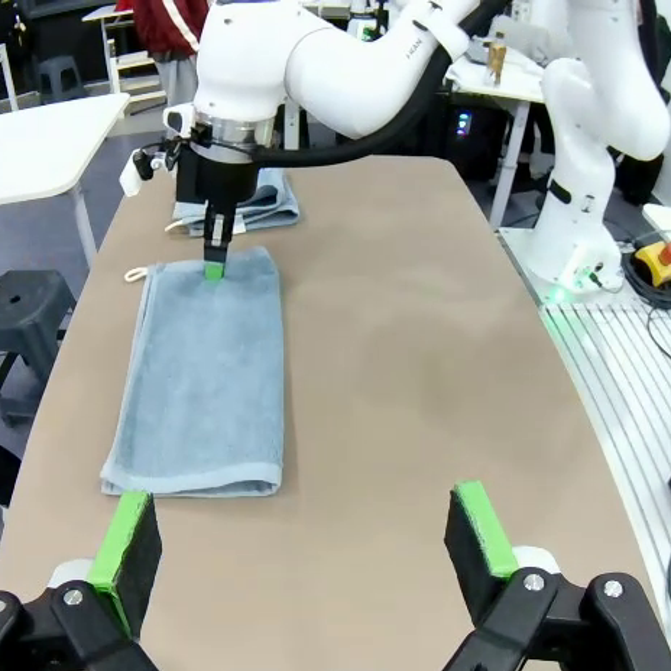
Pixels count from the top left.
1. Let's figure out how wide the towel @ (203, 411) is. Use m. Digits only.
0.17
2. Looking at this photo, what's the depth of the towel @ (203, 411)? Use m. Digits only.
0.52
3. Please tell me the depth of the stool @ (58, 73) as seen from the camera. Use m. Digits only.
3.48
